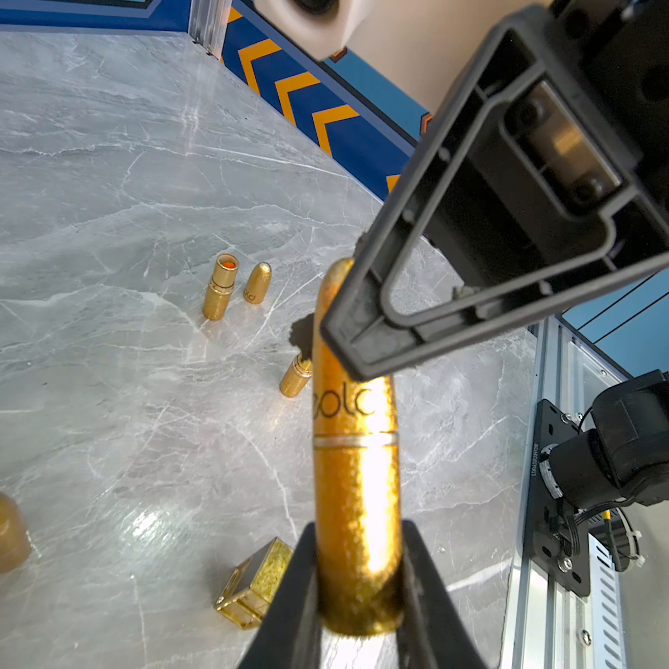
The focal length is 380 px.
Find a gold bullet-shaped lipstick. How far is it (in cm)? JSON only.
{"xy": [357, 449], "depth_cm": 7.4}
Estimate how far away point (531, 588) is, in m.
0.323
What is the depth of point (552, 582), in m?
0.337
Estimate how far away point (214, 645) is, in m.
0.205
